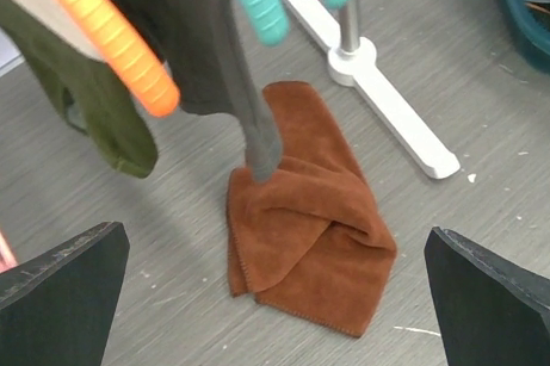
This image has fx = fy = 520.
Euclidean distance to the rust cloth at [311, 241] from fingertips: 37cm
